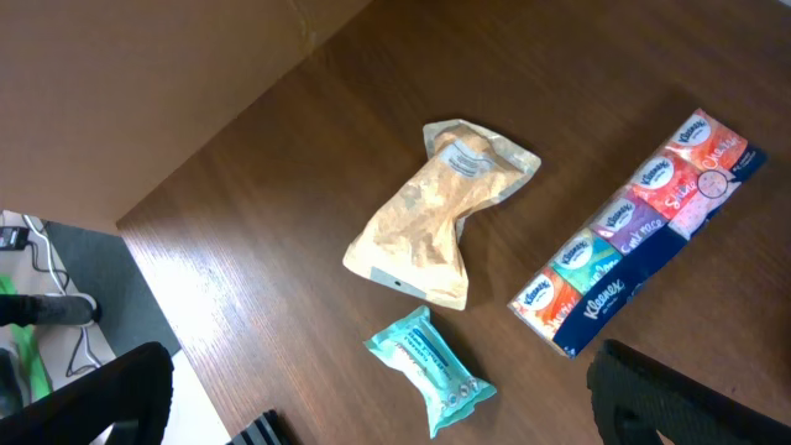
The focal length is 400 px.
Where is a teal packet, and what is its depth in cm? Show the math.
Position in the image: (410, 346)
Edge pixels: (398, 322), (465, 416)
Apparent size = √((465 − 398)² + (416 − 322)²) = 115 px
Real size ≈ 11.3 cm
Distance from the camera = focal length × real size / apparent size = 400 × 11.3 / 115 = 39.3 cm
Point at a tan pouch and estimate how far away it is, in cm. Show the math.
Position in the image: (402, 254)
Edge pixels: (399, 289), (485, 128)
Apparent size = √((485 − 399)² + (289 − 128)²) = 183 px
Real size ≈ 21.3 cm
Distance from the camera = focal length × real size / apparent size = 400 × 21.3 / 183 = 46.6 cm
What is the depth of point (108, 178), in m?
0.510
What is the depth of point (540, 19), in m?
0.507
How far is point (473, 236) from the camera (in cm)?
45.9
